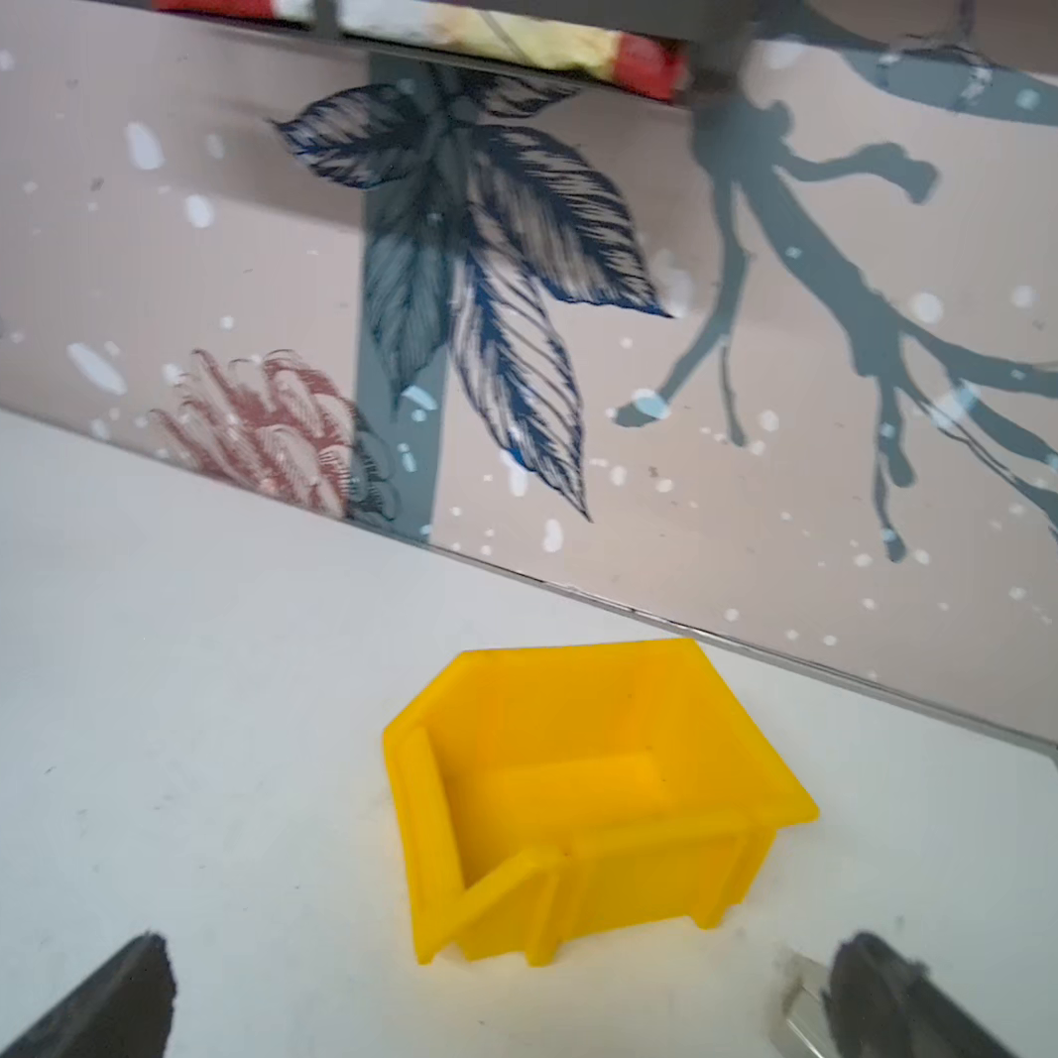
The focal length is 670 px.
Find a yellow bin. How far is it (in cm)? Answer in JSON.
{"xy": [591, 782], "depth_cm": 39.3}
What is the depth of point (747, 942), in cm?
33.0
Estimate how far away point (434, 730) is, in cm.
35.6
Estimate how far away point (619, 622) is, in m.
0.53
